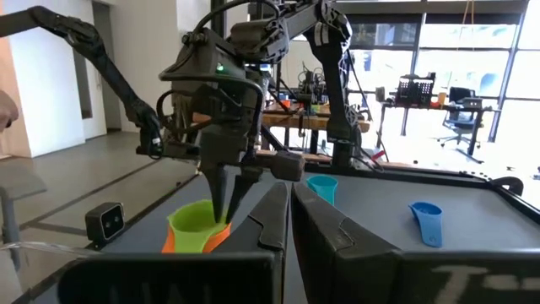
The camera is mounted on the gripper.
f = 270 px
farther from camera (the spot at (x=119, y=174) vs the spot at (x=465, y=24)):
the spot at (x=465, y=24)
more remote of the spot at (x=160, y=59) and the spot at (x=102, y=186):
the spot at (x=160, y=59)
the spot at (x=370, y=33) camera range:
13 feet
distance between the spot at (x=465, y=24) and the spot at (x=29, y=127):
19 feet
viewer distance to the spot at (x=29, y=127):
11 feet
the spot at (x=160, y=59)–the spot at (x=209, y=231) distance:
14 feet
